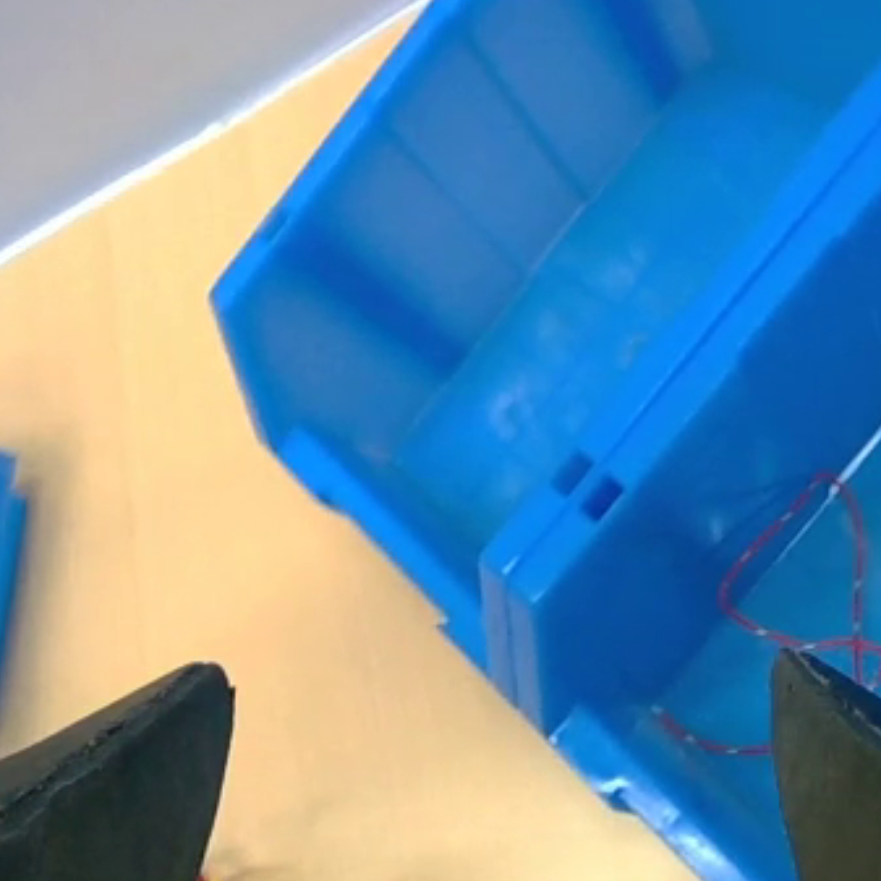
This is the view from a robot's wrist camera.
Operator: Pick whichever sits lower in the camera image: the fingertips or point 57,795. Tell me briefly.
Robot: In the camera image, point 57,795 appears lower than the fingertips.
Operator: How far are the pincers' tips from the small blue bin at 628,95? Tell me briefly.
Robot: Something like 0.305m.
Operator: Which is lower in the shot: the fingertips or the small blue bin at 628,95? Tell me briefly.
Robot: In the shot, the fingertips appear lower than the small blue bin at 628,95.
